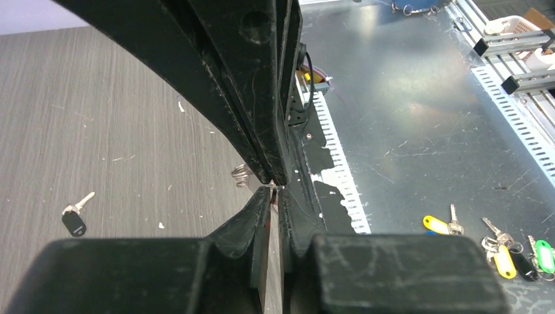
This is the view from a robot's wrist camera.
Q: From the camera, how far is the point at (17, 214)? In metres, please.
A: 0.446 metres or so.
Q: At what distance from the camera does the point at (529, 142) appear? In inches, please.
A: Maybe 20.3 inches.
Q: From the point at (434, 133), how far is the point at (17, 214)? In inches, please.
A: 28.5 inches or so.
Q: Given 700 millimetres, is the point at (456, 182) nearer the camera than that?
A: yes
